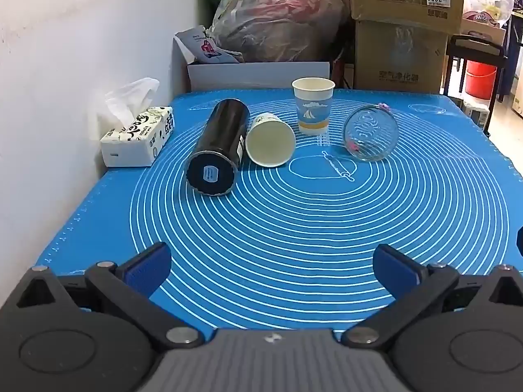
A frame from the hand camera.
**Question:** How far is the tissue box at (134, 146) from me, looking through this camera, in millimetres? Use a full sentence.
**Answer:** Along the camera's viewing axis, the tissue box at (134, 146) is 438 millimetres out.

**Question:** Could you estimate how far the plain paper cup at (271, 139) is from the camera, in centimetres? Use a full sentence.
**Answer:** The distance from the camera to the plain paper cup at (271, 139) is 42.4 centimetres.

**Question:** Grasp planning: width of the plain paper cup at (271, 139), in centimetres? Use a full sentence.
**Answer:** Measured across, the plain paper cup at (271, 139) comes to 6.9 centimetres.

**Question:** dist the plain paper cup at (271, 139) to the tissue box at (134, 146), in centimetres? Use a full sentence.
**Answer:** distance from the plain paper cup at (271, 139) to the tissue box at (134, 146) is roughly 21.3 centimetres

